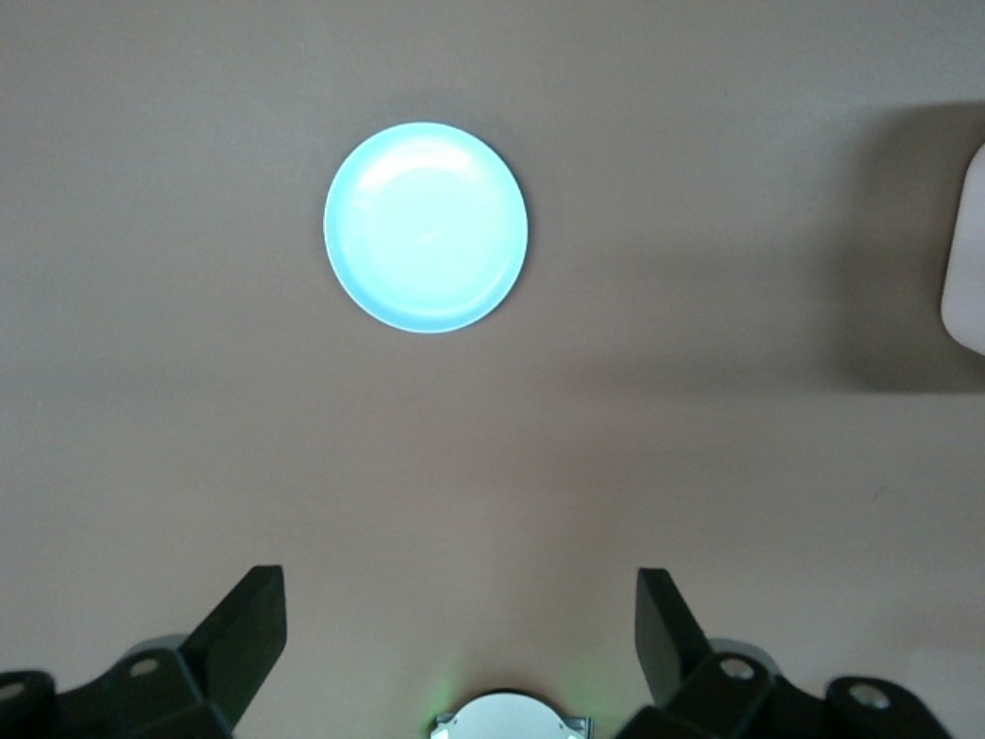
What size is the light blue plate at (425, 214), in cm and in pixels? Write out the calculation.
True size: about 18.4 cm
Edge pixels: (426, 123), (426, 331)
Size in pixels = 331 - 123 = 208 px
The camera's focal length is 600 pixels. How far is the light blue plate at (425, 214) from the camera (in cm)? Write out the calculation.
Depth = focal length * true size / size in pixels = 600 * 18.4 / 208 = 53.1 cm
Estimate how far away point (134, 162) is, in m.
0.553
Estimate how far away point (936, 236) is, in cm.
52.6
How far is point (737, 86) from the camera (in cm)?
50.2
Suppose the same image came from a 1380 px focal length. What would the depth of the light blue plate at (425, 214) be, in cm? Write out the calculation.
Depth = focal length * true size / size in pixels = 1380 * 18.4 / 208 = 122.1 cm
